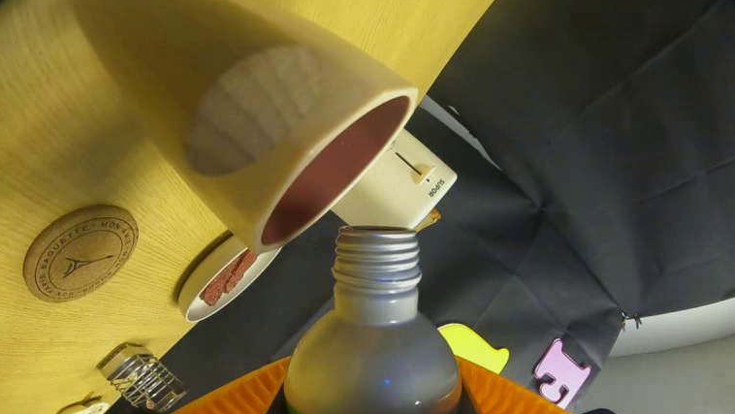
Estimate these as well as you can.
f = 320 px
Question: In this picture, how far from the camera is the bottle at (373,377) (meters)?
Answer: That's 0.082 meters.

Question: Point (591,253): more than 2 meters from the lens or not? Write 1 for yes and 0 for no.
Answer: 0

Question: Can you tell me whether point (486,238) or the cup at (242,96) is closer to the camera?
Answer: It's the cup at (242,96).

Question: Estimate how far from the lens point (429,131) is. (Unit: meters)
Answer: Estimated at 1.035 meters.

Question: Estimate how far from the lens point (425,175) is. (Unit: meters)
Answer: Roughly 0.456 meters.

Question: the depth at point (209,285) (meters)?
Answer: It's about 0.333 meters away.

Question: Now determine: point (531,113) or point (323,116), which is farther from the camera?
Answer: point (531,113)

